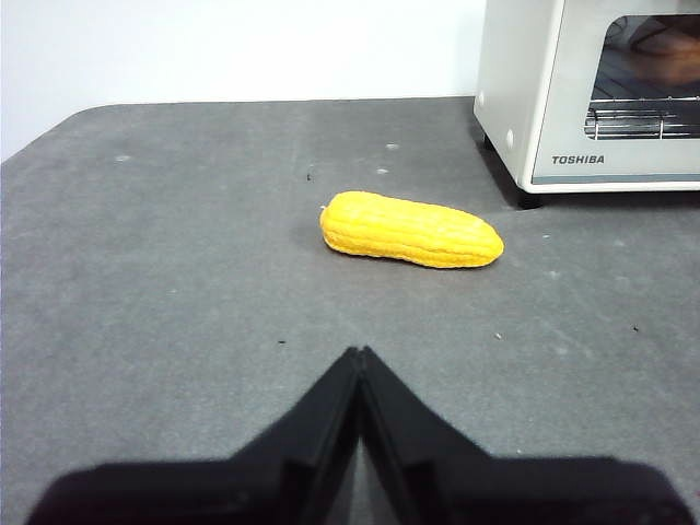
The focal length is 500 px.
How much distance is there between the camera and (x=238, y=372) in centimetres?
28.4

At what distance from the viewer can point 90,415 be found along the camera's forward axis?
0.856ft

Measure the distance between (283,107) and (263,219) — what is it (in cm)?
32.4

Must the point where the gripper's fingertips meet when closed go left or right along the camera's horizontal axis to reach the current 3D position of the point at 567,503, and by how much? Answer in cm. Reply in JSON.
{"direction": "right", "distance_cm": 2.0}

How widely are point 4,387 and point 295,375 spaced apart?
16.2cm

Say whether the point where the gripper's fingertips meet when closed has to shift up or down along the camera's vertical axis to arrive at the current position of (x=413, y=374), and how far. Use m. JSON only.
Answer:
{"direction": "down", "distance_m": 0.033}

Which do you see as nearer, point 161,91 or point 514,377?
point 514,377

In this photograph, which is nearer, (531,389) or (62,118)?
(531,389)

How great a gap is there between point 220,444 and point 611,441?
7.49 inches

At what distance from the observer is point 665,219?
418mm

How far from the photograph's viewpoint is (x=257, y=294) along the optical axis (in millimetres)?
344

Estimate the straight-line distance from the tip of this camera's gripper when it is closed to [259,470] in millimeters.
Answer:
68

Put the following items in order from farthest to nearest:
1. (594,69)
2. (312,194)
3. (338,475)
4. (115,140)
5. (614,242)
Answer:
1. (115,140)
2. (312,194)
3. (614,242)
4. (594,69)
5. (338,475)

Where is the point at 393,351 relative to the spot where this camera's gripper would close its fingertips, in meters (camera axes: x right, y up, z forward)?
(0.020, -0.023, 0.172)

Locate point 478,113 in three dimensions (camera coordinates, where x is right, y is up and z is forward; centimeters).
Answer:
(13.4, 16.8, 55.5)

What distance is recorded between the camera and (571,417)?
25.4 cm

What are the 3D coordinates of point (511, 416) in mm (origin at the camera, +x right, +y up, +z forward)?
(78, -78, 255)

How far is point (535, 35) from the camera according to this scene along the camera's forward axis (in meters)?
0.370

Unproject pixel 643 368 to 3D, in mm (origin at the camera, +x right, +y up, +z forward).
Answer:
(160, -59, 281)

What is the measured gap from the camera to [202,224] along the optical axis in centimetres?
42.6

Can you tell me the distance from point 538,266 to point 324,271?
0.516 ft

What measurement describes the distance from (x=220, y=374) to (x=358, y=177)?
0.914 ft

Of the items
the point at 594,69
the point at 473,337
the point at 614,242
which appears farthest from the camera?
the point at 614,242

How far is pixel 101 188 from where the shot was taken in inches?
19.25

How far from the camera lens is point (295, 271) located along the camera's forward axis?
366 mm

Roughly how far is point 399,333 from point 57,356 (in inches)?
8.08

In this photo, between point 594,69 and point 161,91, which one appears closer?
point 594,69
